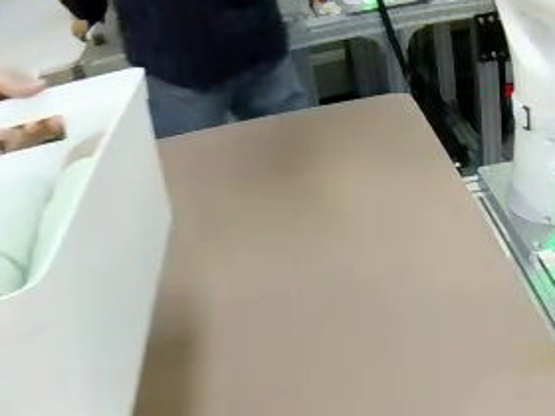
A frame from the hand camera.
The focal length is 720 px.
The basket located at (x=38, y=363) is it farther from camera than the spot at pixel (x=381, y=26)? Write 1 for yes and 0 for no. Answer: 0
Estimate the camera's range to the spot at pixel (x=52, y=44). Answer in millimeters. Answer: 2352 mm
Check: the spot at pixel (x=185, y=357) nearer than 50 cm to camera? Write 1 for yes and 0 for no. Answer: 0
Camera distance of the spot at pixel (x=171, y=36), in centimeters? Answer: 131.5 cm
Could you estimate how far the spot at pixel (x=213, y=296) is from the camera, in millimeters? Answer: 775 mm
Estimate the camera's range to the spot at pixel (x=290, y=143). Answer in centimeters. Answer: 104.5 cm
